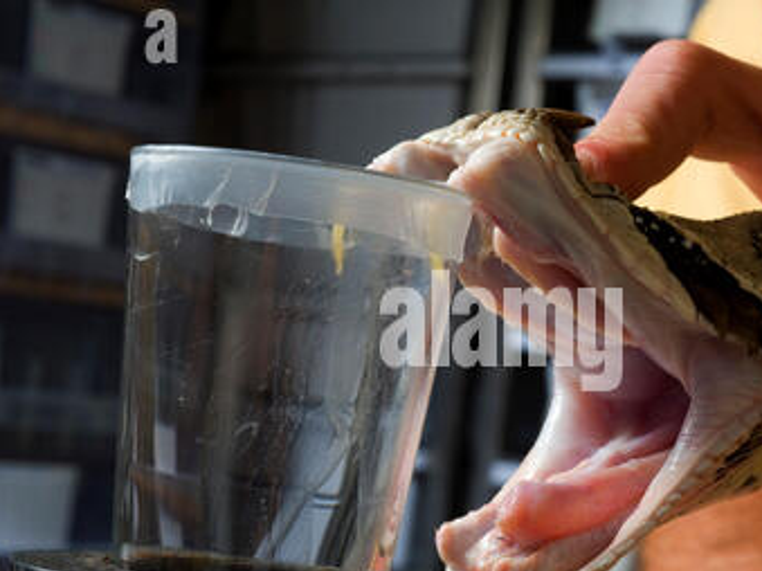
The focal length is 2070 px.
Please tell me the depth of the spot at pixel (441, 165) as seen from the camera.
44.9 cm

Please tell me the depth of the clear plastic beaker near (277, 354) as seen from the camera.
39.6 cm

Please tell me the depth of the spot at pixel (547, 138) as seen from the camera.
44.0 cm

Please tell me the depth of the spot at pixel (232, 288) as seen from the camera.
39.7 cm

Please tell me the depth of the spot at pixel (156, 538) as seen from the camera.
39.4 cm

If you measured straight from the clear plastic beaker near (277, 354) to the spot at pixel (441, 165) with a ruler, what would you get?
7.4 cm

